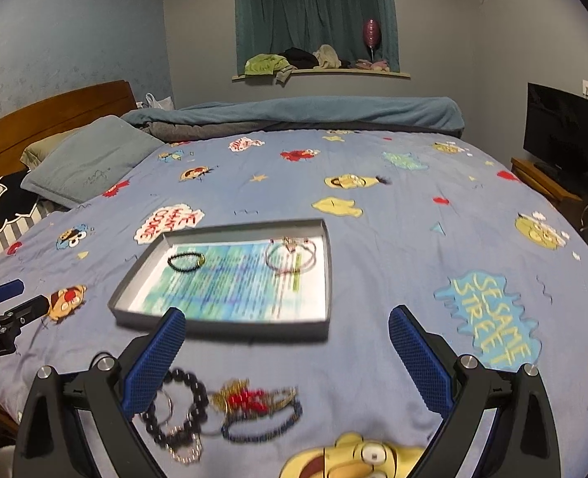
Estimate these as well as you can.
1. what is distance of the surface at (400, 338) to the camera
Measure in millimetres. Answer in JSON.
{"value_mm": 99}
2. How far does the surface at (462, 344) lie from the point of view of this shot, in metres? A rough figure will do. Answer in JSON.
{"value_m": 0.22}
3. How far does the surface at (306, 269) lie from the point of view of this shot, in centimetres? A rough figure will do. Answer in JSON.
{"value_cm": 35}
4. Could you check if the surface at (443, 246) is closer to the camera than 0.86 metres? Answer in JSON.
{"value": true}
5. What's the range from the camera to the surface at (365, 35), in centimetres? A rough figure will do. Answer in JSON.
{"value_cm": 196}
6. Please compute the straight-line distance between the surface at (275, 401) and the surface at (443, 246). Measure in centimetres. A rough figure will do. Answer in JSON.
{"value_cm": 33}
